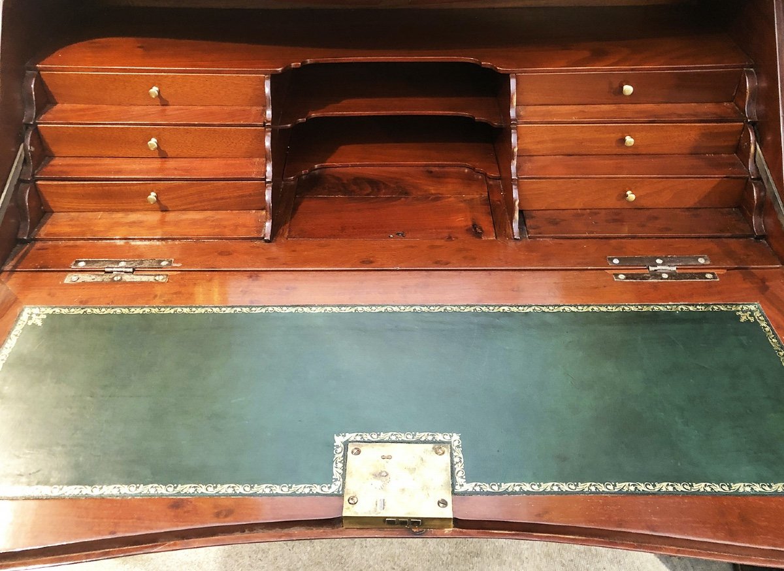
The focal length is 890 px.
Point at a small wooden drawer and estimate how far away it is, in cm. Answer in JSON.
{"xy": [149, 196], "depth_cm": 86.2}
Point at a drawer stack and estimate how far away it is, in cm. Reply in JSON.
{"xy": [146, 155], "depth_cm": 86.6}
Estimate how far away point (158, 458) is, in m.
0.70
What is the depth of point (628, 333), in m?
0.78
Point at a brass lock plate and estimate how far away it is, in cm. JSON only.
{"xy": [397, 485], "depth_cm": 68.5}
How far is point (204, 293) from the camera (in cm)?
81.3
